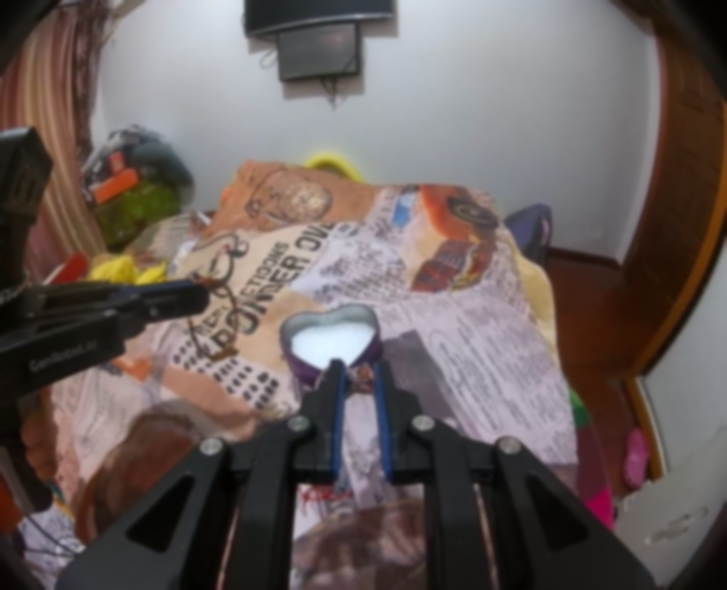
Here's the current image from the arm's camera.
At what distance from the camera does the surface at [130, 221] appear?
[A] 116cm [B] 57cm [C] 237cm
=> A
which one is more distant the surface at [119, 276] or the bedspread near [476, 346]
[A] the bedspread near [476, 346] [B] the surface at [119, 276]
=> B
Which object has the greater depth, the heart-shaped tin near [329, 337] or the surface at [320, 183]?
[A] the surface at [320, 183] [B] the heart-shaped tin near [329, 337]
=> A
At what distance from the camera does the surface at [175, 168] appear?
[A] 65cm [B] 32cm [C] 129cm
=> C
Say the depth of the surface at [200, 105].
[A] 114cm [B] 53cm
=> A
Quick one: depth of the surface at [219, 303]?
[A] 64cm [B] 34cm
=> B
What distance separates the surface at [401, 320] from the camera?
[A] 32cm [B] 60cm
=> A
